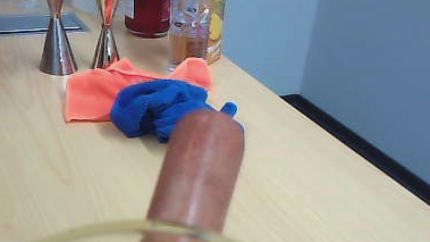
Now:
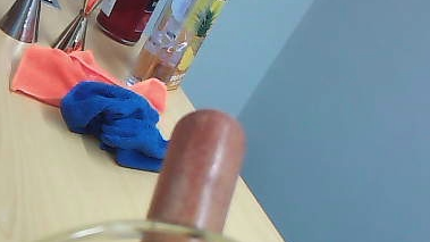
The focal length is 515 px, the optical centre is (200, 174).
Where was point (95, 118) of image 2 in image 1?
[144, 117]
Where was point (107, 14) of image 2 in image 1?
[131, 16]
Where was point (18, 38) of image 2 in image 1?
[60, 73]
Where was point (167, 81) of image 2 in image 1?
[204, 55]
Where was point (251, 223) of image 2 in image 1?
[329, 157]
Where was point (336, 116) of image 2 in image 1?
[405, 14]
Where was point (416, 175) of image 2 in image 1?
out of view
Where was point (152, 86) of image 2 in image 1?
[190, 66]
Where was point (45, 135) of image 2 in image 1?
[107, 150]
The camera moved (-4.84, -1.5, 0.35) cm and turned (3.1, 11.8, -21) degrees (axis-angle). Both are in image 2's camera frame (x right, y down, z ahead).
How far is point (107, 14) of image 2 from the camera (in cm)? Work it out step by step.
In image 1: (131, 16)
Lens distortion: small
With the camera's turn undone = (131, 16) rotated by (-3.1, -11.8, 21) degrees = (82, 6)
Parallax in x = 82 - 107 = -25 px
Pixels from centre = 82 - 200 = -118 px
Depth = (focal length * move right - pixels from centre * move ahead) / parallax = (515 * (-4.84) - (-118) * 0.35) / (-25) = (-2492.6 - (-41.3)) / (-25) = -2451.3 / (-25) = 98.1 cm
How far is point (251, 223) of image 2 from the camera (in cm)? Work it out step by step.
In image 1: (329, 157)
Lens distortion: small
With the camera's turn undone = (329, 157) rotated by (-3.1, -11.8, 21) degrees = (215, 212)
Parallax in x = 215 - 251 = -36 px
Pixels from centre = 215 - 200 = 15 px
Depth = (focal length * move right - pixels from centre * move ahead) / parallax = (515 * (-4.84) - 15 * 0.35) / (-36) = (-2492.6 - 5.25) / (-36) = -2497.85 / (-36) = 69.4 cm
